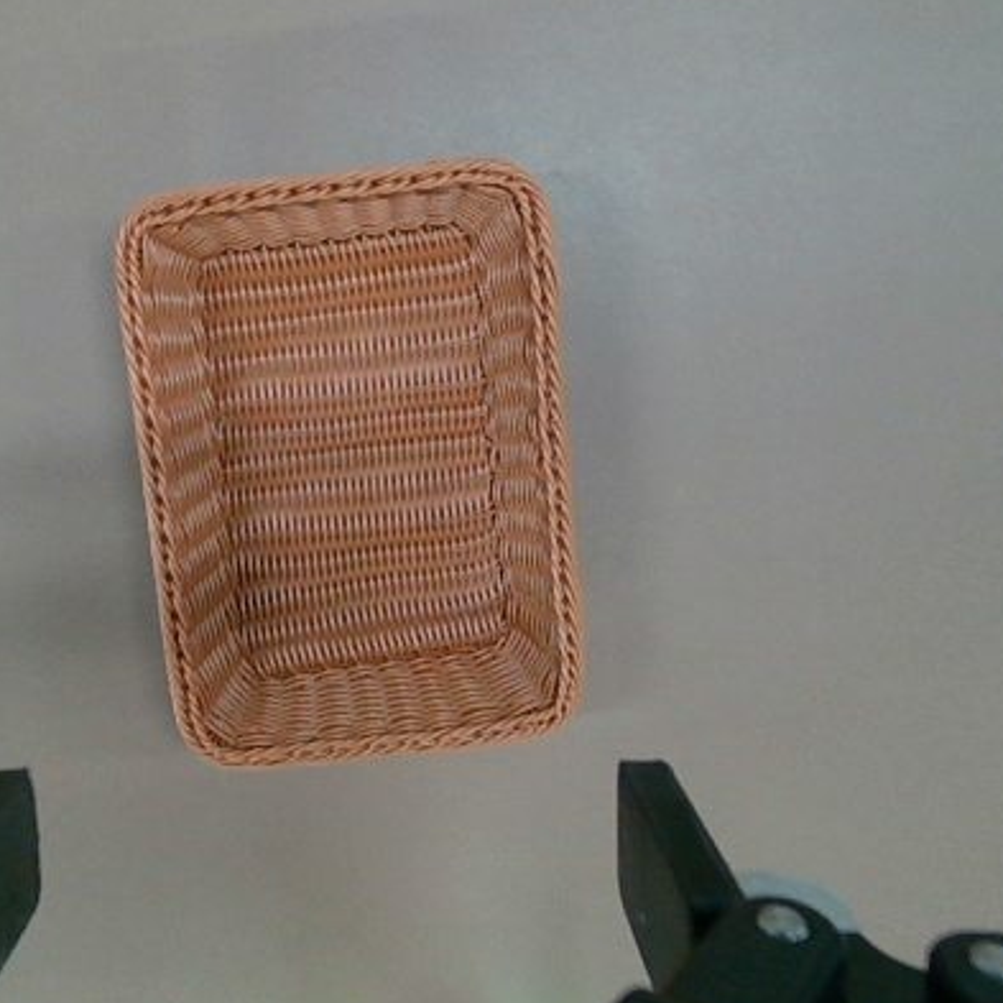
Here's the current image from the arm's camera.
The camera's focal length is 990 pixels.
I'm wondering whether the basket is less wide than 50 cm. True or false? true
